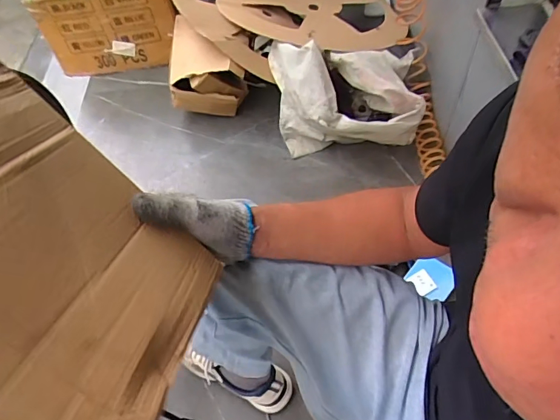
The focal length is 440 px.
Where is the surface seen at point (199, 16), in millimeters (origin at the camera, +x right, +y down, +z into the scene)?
(-231, -555, 1277)

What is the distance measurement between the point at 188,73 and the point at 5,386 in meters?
1.104

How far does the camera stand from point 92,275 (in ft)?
1.139

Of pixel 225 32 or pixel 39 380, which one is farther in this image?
pixel 225 32

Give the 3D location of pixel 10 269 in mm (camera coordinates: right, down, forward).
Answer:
(-183, 40, 301)

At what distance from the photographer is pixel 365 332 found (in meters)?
0.531

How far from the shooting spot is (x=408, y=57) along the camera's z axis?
1223 millimetres

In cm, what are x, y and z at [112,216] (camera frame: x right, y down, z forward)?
(-14.9, 0.6, 39.6)

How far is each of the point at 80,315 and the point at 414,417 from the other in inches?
13.92

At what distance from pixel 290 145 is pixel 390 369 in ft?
2.741

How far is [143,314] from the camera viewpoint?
358mm

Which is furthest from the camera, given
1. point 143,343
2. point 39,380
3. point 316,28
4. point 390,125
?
point 316,28

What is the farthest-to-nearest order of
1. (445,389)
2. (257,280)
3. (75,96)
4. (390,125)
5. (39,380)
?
(75,96) → (390,125) → (257,280) → (445,389) → (39,380)

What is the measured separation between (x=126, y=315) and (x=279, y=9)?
1.239 m

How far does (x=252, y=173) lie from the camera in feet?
4.094

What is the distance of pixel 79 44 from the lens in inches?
57.43

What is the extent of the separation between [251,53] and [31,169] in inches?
39.49

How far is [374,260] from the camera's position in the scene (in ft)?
1.799

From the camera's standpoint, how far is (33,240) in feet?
1.065

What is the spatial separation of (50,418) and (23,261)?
0.108 m

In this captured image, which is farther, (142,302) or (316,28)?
(316,28)

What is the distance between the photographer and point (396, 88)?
3.537ft

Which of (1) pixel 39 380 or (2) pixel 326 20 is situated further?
(2) pixel 326 20
